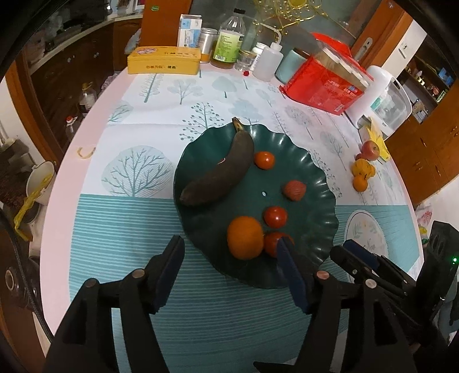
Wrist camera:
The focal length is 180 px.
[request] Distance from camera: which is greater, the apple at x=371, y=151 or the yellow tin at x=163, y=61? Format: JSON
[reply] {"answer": "apple"}
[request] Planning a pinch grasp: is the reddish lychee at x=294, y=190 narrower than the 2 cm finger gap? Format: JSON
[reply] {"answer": false}
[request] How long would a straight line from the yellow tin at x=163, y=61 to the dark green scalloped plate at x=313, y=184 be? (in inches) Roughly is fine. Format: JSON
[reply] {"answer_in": 16}
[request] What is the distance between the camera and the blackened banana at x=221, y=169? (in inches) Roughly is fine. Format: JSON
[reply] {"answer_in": 8}
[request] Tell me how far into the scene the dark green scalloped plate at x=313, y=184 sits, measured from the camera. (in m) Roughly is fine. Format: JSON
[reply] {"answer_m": 0.27}
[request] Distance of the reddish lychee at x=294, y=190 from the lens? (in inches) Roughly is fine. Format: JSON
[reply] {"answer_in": 9}
